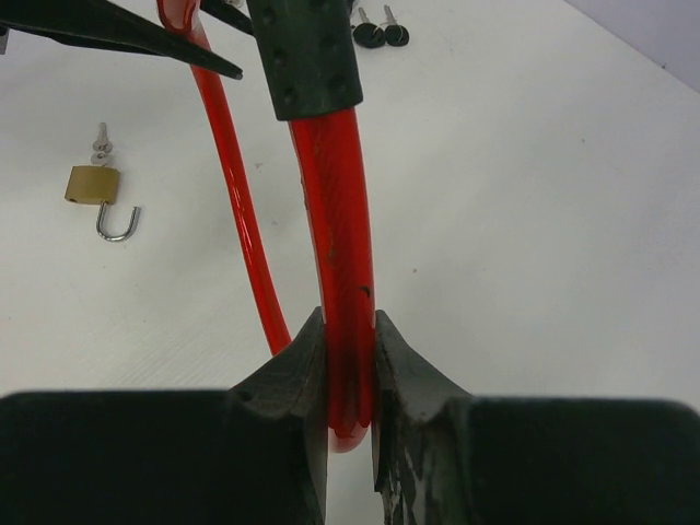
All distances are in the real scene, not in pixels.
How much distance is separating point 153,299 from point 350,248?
0.295 metres

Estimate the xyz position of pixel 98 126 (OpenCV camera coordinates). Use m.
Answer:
(-0.235, -0.130, 0.392)

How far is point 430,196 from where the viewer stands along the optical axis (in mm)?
399

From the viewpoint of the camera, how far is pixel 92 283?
0.340m

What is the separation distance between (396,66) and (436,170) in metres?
0.133

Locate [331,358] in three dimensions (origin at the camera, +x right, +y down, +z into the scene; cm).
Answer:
(-0.6, 2.3, 10.8)

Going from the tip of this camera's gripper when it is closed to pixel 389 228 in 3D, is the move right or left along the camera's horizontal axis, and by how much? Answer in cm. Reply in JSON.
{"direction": "right", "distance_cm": 3.3}

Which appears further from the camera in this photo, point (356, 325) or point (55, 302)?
point (55, 302)

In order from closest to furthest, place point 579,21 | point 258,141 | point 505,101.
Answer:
point 258,141
point 505,101
point 579,21

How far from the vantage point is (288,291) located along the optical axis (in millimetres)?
353

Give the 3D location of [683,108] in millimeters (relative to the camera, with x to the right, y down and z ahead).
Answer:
(365, -176, 470)

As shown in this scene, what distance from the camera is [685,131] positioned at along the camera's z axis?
0.458 metres

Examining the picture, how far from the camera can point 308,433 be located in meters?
0.067

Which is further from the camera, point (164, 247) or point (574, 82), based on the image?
point (574, 82)

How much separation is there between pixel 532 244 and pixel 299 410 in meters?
0.370

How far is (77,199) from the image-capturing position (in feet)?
1.166

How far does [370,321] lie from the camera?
107mm

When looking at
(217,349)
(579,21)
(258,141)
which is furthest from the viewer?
(579,21)

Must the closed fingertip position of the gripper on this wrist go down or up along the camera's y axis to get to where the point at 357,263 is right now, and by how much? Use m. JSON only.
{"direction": "up", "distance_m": 0.020}

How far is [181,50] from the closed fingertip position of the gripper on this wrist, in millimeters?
113

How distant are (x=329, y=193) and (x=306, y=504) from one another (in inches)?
2.31

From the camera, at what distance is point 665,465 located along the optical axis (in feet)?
0.102

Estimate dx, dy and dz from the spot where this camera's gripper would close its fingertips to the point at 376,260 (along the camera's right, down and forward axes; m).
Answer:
(0.020, -0.024, 0.221)

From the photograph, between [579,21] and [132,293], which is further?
[579,21]

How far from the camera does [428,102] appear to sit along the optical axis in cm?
44.0

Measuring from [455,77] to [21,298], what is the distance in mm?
451

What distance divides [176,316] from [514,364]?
27.4cm
